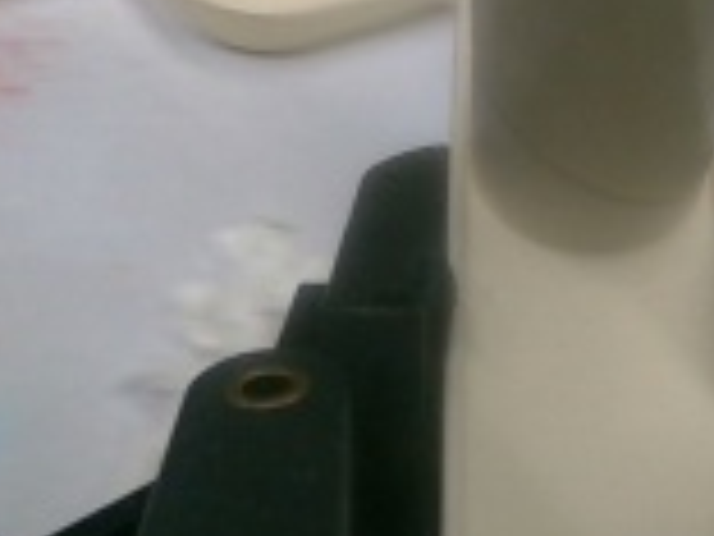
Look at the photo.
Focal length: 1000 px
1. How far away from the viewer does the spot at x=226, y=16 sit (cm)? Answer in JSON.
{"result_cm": 33.7}
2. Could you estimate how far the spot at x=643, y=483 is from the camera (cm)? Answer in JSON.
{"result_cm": 7.7}
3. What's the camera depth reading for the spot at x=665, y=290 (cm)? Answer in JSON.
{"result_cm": 8.7}
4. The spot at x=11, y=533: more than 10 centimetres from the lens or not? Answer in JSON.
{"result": true}
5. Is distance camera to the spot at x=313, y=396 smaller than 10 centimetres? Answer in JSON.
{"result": true}
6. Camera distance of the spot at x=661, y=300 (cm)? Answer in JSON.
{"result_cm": 8.6}
